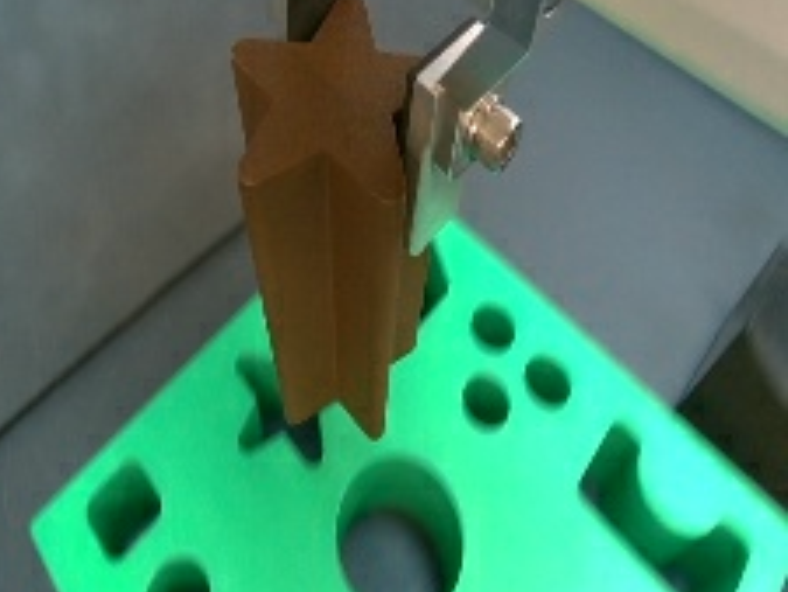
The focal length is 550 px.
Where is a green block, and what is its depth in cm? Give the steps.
Position in the image: (593, 551)
Edges: (85, 469), (733, 469)
Apparent size = 733 - 85 = 648 px
Real size ≈ 29.1 cm
Depth = focal length × real size / apparent size = 550 × 29.1 / 648 = 24.7 cm
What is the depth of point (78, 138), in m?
0.315
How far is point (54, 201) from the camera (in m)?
0.310
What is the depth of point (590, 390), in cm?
26.2
